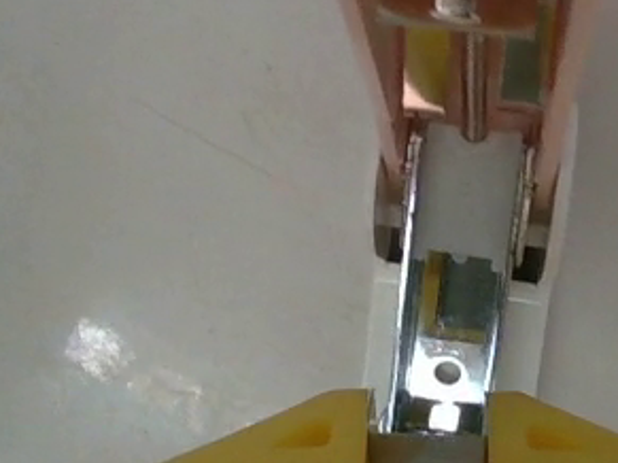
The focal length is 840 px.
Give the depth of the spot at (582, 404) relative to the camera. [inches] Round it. About 5 inches from the camera.
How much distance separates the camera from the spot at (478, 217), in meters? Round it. Around 0.11 meters.
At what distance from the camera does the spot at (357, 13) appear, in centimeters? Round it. 7 centimeters.
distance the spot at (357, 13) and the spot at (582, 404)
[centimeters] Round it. That's roughly 9 centimeters.
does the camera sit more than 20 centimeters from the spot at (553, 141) no
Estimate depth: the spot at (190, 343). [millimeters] 150 millimeters or so.
